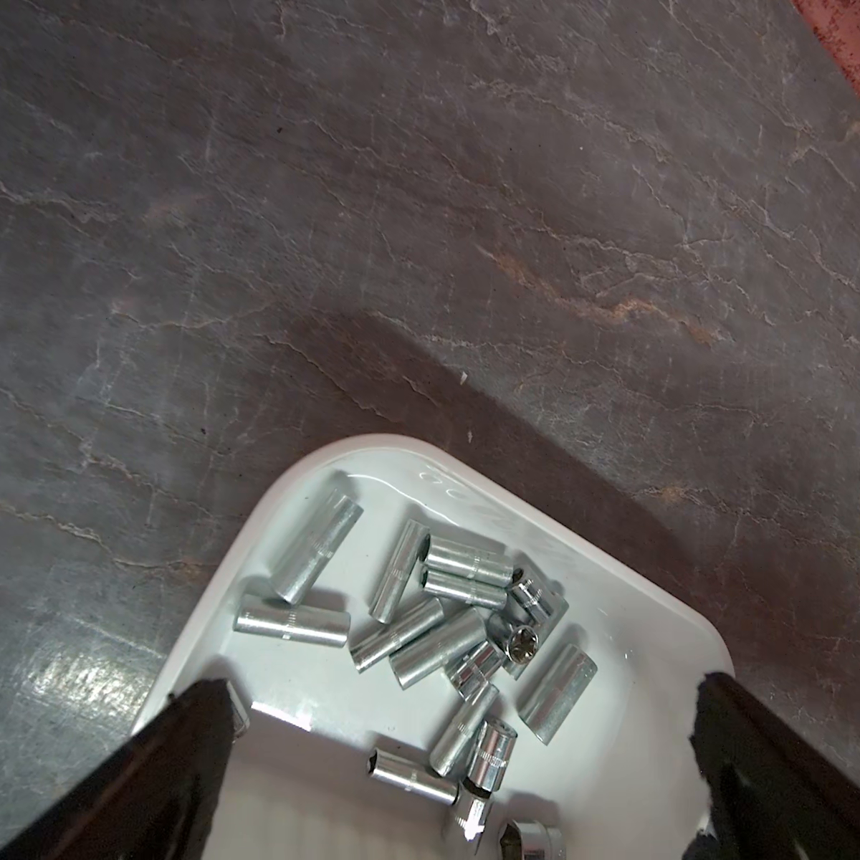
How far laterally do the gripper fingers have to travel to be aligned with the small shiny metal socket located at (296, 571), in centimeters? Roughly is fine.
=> left by 8 centimeters
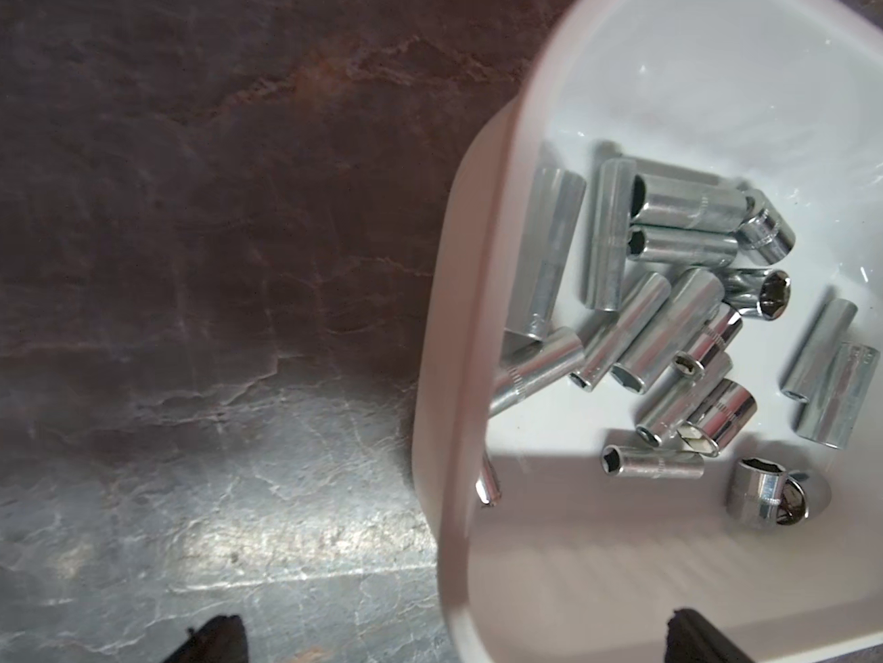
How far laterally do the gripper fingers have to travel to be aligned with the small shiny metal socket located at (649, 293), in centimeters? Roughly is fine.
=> right by 7 centimeters
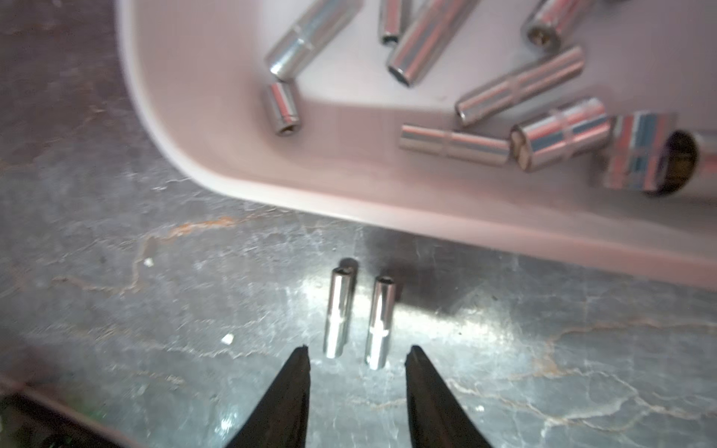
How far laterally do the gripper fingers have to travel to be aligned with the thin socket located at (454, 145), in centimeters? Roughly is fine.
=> right by 4 centimeters
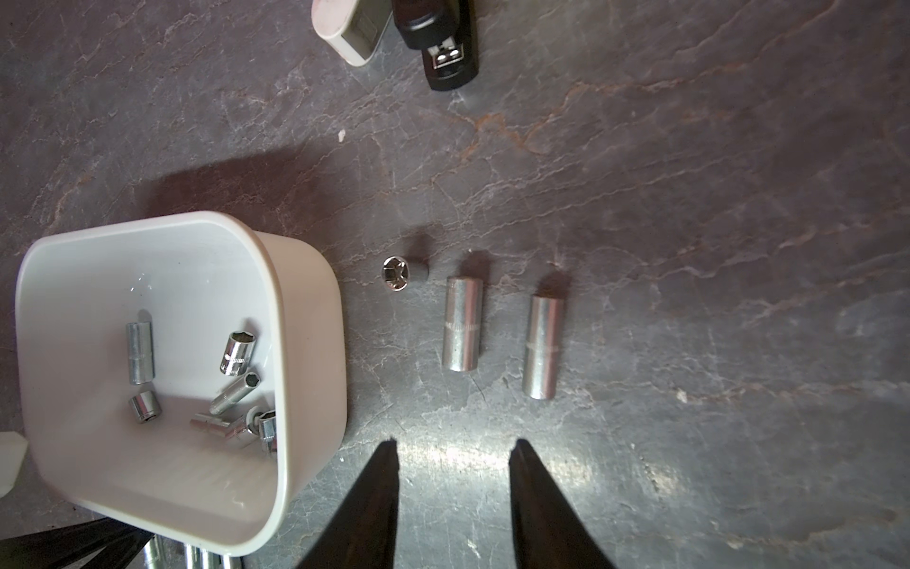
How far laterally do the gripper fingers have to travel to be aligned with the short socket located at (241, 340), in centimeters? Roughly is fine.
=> left by 15 centimeters
